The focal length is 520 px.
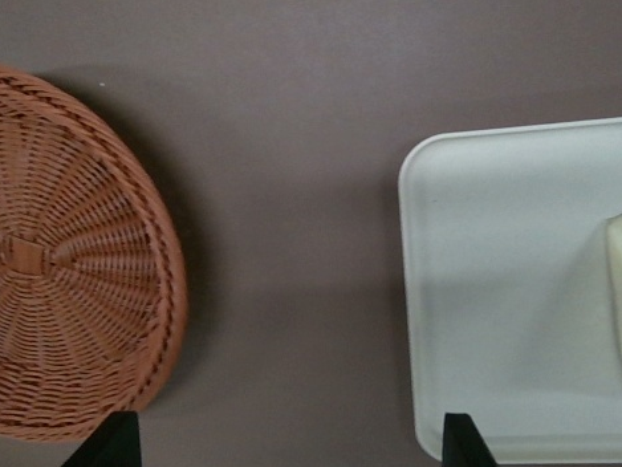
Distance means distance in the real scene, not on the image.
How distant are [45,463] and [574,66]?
0.569 metres

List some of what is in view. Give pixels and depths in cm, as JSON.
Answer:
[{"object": "basket", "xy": [25, 247], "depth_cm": 41.7}, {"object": "tray", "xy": [503, 300], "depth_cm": 37.8}]

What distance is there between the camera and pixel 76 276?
1.367 feet

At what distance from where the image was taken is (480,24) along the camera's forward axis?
33.6 centimetres

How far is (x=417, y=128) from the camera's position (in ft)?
1.180

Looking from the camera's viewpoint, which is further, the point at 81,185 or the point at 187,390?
the point at 187,390

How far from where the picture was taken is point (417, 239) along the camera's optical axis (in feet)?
1.239

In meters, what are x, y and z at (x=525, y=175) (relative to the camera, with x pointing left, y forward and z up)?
(-0.150, 0.353, 0.040)

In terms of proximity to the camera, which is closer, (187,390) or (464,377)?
(464,377)

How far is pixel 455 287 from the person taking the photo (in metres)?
0.382

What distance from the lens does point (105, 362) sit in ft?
1.440

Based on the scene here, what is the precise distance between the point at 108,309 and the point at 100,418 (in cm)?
8.5

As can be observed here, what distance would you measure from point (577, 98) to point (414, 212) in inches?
5.18

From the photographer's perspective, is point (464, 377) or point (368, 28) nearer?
point (368, 28)

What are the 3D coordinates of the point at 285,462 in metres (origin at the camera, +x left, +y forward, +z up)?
(0.022, 0.451, -0.204)

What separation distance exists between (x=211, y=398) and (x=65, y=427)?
0.380 feet

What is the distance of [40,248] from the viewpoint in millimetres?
415

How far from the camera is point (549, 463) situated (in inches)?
15.85
